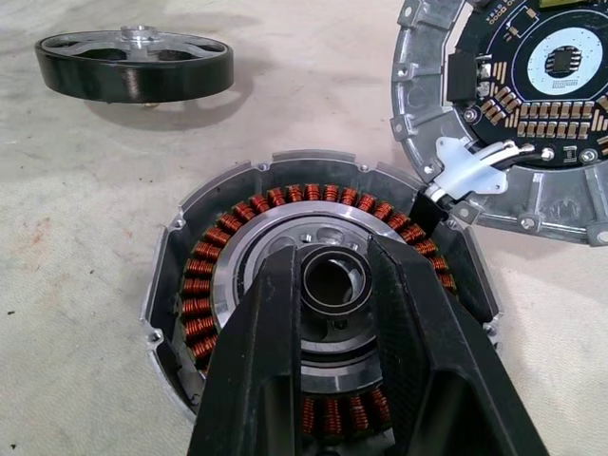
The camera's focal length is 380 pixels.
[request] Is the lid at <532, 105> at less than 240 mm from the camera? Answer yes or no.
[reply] Yes.
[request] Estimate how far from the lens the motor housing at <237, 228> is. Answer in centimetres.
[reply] 11.6 cm.
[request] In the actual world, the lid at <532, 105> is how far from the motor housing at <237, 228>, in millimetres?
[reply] 88 mm.
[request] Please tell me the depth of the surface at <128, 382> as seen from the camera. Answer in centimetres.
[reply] 10.7 cm.
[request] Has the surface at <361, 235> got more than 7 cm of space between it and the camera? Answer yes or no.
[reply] Yes.
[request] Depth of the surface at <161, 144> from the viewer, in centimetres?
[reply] 17.2 cm.
